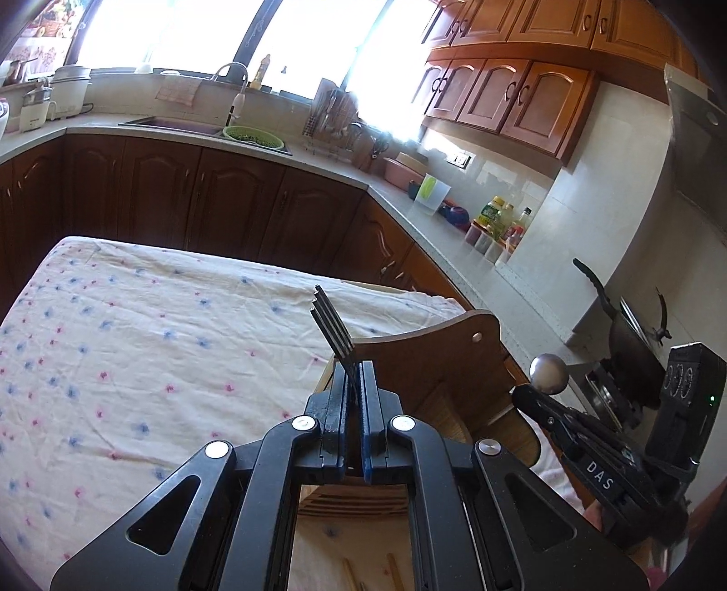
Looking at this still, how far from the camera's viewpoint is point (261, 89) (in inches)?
46.84

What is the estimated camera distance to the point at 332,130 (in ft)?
4.142

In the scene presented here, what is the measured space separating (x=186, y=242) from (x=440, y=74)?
161.5 centimetres

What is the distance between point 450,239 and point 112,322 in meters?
0.963

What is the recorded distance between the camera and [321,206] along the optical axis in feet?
3.807

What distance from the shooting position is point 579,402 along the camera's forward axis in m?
0.384

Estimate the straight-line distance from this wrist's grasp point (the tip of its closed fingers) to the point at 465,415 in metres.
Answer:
0.112

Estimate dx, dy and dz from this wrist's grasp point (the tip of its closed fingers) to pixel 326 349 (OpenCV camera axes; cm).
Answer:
(-2.8, 2.8, 20.8)

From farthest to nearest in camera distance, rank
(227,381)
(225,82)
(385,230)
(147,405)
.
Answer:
(225,82) > (385,230) > (227,381) > (147,405)

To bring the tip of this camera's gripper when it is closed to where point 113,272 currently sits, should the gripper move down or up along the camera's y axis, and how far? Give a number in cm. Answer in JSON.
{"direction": "up", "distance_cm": 6.8}

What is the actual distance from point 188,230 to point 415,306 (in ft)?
3.346

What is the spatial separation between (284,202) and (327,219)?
208 mm

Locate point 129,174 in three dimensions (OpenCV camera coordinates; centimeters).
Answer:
(-88.9, -50.1, 78.8)

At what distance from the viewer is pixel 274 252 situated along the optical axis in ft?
4.071

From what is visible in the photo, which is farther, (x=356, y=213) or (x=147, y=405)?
(x=356, y=213)

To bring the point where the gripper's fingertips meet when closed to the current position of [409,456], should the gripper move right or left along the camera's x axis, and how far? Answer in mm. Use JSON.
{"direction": "right", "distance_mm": 17}

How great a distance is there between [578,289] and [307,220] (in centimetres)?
106.4

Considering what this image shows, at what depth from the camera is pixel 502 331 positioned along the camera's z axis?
50.9 centimetres

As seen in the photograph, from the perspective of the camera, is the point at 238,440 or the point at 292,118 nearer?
the point at 238,440

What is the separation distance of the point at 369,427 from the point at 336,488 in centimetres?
6.1

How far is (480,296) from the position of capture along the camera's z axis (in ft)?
1.916

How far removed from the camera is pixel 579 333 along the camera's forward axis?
24.12 inches

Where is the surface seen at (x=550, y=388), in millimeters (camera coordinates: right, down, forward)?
(144, 65, 156)

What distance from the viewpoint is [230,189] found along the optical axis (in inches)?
39.26

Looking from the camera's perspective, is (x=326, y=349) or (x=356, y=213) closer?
(x=326, y=349)

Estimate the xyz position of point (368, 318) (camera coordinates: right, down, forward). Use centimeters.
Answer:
(2.8, 3.0, 42.4)

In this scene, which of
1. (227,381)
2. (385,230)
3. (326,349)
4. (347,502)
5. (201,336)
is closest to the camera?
(347,502)
